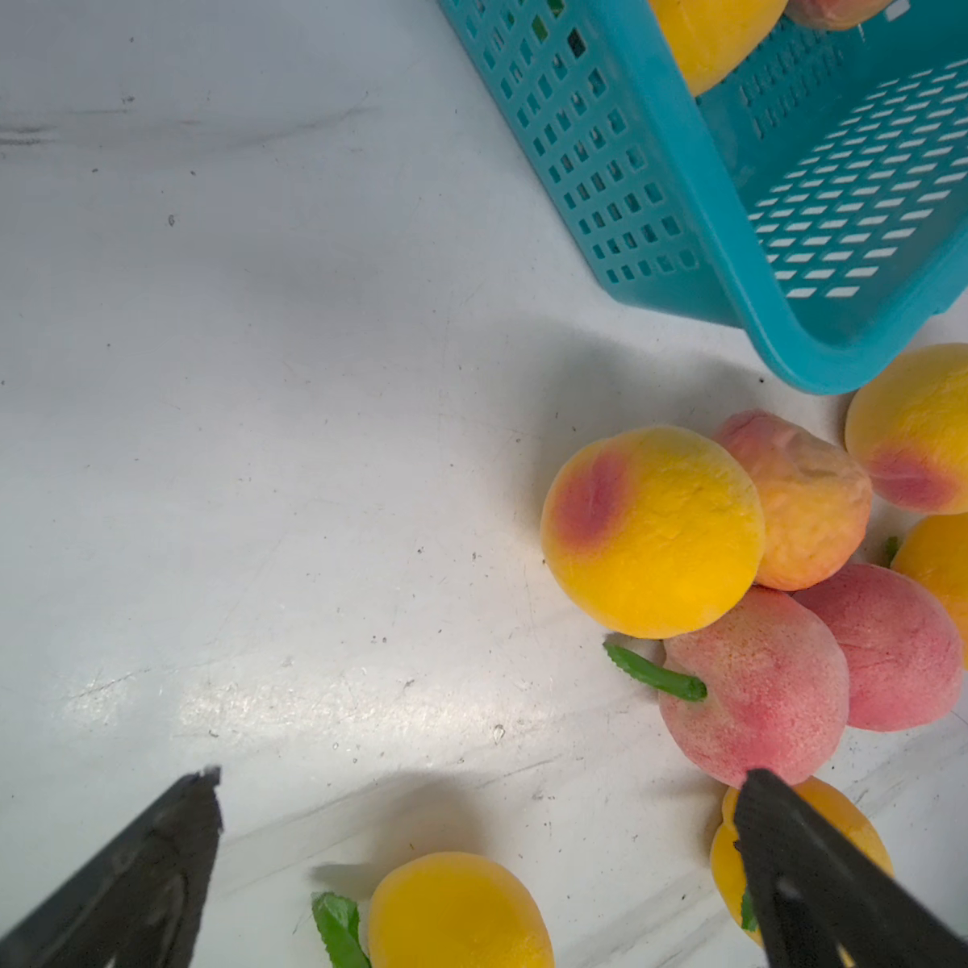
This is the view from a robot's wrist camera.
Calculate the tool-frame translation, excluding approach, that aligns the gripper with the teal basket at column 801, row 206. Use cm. 13.9 to the right and 8.3 up
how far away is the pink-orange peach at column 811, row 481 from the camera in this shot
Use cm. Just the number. 21.6
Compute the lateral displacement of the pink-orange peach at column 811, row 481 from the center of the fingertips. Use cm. 13.8 to the right
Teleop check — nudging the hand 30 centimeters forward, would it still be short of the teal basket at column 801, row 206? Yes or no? No.
